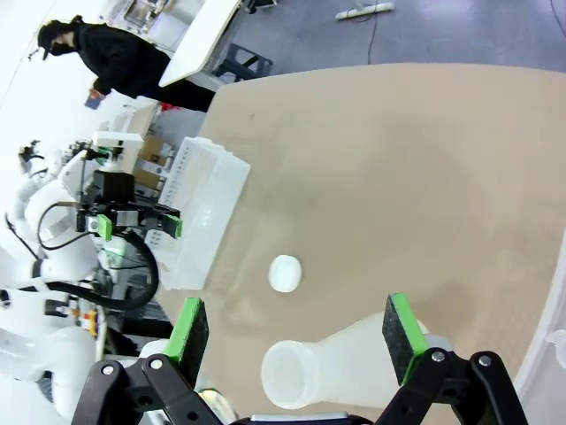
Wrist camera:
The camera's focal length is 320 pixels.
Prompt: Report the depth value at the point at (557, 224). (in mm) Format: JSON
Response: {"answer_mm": 218}

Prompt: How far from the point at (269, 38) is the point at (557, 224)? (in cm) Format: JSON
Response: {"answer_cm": 278.9}

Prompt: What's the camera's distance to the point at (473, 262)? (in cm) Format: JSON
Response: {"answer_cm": 27.4}

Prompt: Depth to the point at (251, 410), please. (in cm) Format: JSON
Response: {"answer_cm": 42.9}

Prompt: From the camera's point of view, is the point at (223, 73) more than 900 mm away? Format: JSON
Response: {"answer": true}

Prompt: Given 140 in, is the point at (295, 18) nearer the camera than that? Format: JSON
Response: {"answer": true}

